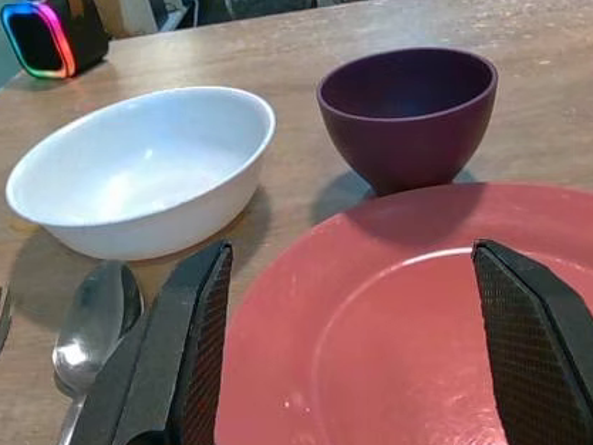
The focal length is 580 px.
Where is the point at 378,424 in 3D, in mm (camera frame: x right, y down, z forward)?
(29, 71, 209)

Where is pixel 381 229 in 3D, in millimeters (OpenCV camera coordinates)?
(41, 3, 276)

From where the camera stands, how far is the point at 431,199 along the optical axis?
0.943 feet

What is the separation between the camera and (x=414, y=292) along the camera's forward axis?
25.6 centimetres

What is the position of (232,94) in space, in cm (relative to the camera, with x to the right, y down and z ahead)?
(-4.3, -8.7, 38.6)

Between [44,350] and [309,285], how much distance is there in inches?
5.09

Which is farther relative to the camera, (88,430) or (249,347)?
(249,347)

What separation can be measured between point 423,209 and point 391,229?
0.067 ft

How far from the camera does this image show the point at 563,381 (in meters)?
0.073

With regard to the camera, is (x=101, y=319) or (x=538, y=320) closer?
(x=538, y=320)

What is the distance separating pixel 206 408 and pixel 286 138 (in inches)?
12.89

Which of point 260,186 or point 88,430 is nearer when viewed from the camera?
point 88,430

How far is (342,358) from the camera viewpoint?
0.234 m

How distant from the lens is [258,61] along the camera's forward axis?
55.8 cm

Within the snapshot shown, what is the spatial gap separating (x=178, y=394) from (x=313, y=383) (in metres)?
0.160

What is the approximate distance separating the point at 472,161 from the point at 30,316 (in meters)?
0.254

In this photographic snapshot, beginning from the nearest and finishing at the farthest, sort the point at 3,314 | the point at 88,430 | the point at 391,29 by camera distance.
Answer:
the point at 88,430 → the point at 3,314 → the point at 391,29

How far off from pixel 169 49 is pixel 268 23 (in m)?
0.119

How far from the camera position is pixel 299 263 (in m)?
0.263

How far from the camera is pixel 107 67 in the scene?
2.044ft

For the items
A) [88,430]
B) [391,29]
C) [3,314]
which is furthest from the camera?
[391,29]

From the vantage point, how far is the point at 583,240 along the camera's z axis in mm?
252

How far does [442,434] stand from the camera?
0.202m
